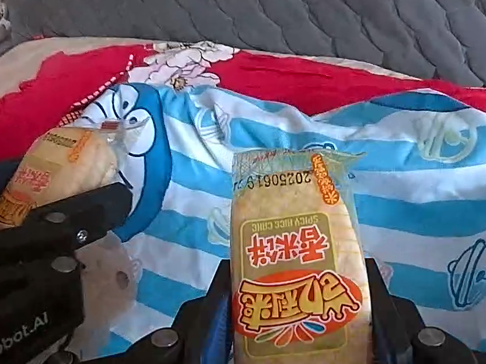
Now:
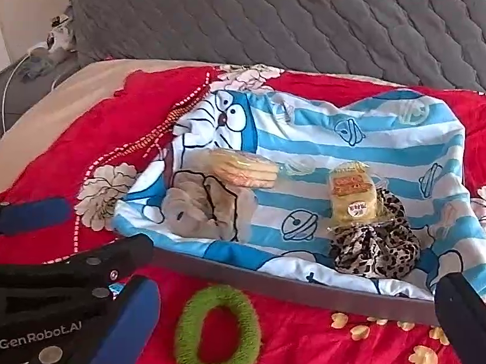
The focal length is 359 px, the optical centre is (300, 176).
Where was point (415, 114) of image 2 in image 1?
[451, 143]
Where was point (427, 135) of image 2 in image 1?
[469, 182]
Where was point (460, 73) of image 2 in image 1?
out of view
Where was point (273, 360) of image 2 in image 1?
out of view
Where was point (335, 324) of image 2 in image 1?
out of view
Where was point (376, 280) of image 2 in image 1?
out of view
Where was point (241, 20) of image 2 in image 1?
out of view
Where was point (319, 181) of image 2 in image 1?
hidden
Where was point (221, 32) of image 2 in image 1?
out of view
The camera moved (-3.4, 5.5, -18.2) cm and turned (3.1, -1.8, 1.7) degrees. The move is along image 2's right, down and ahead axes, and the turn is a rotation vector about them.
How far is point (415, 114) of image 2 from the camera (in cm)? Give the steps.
Same point in image 1: (451, 143)
Lens distortion: too large to triangulate
Depth by eye ≈ 37.5 cm
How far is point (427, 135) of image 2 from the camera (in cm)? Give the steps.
Same point in image 1: (469, 182)
Lens distortion: too large to triangulate
Depth by eye ≈ 36.8 cm
